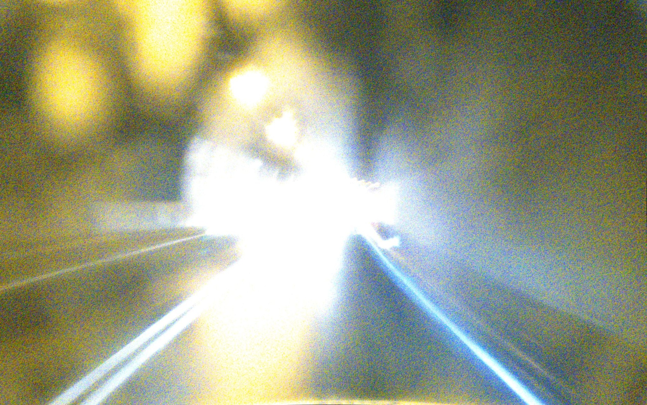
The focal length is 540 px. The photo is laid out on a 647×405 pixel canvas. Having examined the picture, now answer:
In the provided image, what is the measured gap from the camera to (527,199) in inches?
352

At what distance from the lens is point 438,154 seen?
16209mm

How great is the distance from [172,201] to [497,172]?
18.4m

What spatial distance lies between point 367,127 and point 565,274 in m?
20.8

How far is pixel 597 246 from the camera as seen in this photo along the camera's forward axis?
6.58 metres

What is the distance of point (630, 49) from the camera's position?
587cm

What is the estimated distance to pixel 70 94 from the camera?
714 inches

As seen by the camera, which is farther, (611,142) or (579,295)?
(579,295)

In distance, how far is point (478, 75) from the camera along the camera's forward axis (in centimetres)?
1099

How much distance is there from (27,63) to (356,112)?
12156mm

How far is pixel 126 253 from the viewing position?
48.8ft

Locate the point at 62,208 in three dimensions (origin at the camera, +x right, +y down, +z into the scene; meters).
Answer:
(-9.60, 0.33, 19.61)

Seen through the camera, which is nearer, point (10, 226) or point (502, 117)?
point (502, 117)

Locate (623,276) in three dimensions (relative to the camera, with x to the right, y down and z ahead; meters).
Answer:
(3.22, 0.80, 5.94)

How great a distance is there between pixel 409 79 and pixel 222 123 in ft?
40.2

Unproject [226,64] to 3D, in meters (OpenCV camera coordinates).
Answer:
(-2.79, -3.49, 14.83)

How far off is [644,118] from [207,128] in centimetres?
2330

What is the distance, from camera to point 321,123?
1038 inches

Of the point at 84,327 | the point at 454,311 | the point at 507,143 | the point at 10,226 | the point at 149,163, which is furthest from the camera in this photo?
the point at 149,163

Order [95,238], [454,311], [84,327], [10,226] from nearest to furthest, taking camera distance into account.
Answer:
[84,327] → [454,311] → [10,226] → [95,238]

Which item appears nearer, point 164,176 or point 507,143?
point 507,143

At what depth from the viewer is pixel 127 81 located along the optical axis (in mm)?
15724

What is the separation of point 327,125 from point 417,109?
9.72 meters
